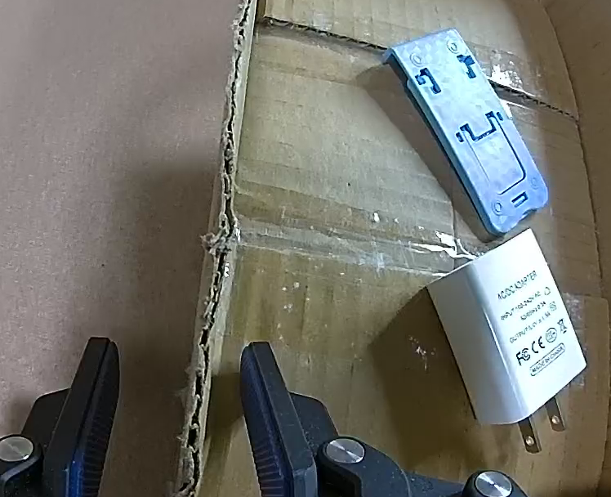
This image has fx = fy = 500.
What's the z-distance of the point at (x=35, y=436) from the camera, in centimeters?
7.7
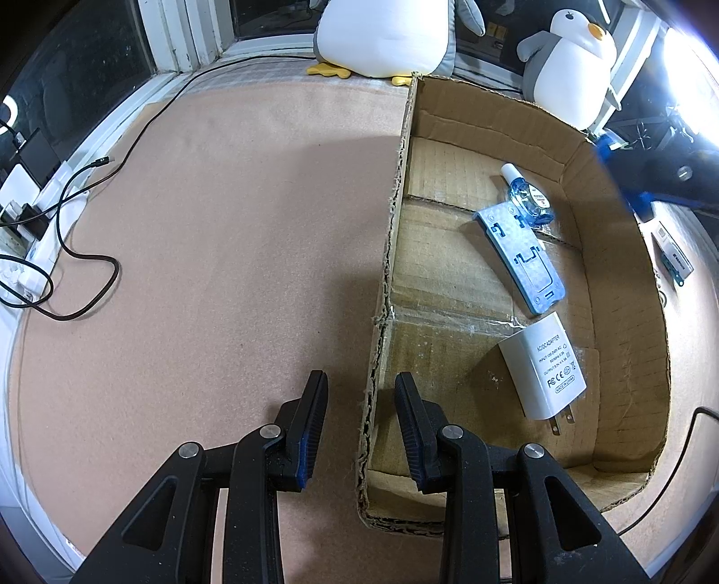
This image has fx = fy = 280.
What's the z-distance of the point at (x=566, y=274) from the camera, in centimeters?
16.0
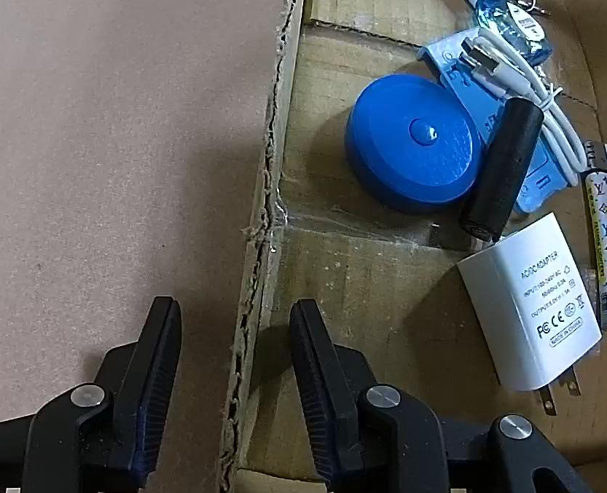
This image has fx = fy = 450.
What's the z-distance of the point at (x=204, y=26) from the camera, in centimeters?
16.0
